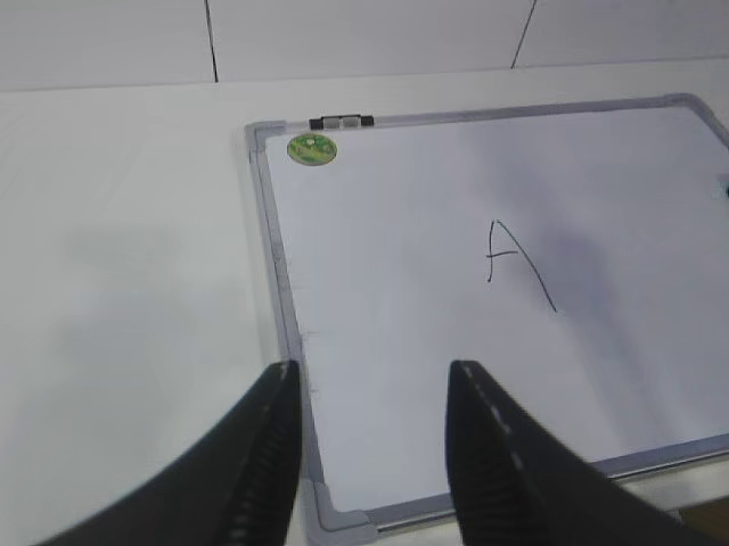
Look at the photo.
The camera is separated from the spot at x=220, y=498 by 7.0 cm.
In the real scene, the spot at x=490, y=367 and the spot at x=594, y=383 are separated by 8.7 cm, point to point.
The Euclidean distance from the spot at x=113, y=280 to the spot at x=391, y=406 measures 26.8 cm.
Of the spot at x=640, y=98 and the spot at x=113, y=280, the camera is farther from the spot at x=640, y=98.
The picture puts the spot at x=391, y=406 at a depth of 44.4 cm.
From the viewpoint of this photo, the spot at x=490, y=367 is 47.2 cm away.
